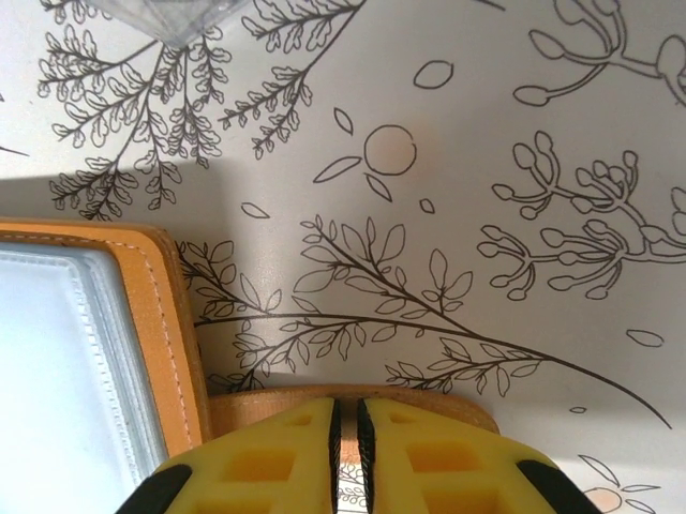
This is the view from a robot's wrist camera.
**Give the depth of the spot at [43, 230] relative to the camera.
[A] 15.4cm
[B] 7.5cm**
B

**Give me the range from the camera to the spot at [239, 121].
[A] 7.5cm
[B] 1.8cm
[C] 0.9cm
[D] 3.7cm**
A

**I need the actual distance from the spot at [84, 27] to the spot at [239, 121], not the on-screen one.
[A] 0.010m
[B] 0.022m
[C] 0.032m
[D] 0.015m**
C

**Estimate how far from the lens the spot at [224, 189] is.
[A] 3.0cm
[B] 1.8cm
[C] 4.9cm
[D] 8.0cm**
D

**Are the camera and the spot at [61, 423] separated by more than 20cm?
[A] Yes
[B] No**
B

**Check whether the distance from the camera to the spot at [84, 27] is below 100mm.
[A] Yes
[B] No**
A

